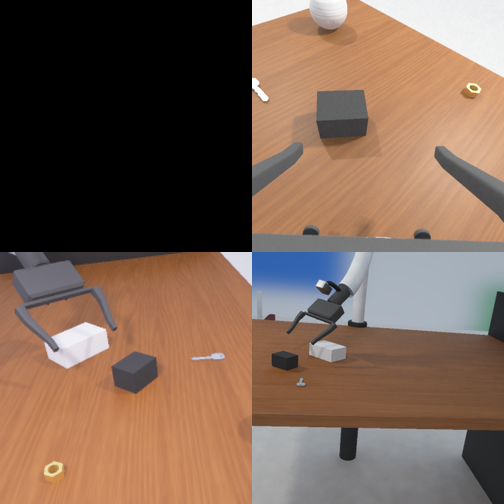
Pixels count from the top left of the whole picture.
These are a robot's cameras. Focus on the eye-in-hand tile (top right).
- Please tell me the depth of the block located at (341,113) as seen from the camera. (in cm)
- 20.2 cm, roughly.
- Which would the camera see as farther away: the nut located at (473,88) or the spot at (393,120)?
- It would be the nut located at (473,88).
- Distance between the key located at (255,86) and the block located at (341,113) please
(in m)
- That's roughly 0.144 m.
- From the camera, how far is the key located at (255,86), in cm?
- I'd say 25.0 cm.
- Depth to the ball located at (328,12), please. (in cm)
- The ball located at (328,12) sits about 31.3 cm away.
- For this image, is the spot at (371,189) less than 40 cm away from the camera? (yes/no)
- Yes.
